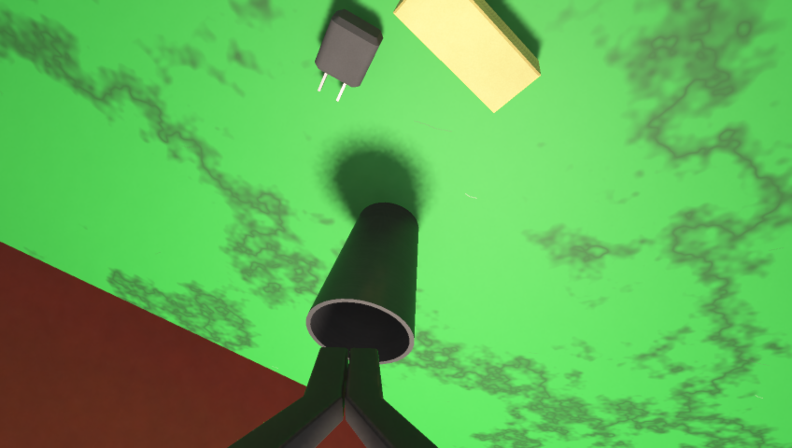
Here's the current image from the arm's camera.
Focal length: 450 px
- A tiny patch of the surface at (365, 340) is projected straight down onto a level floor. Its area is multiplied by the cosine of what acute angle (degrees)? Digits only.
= 84
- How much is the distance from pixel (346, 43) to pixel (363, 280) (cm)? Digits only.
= 13.9
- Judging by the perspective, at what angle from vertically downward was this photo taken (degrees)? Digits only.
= 43
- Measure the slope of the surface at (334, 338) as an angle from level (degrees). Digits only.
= 84
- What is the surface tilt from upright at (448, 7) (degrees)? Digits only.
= 90
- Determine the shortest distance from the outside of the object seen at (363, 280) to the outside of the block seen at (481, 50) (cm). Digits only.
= 10.9
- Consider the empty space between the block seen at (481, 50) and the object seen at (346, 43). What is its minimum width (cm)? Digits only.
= 1.8
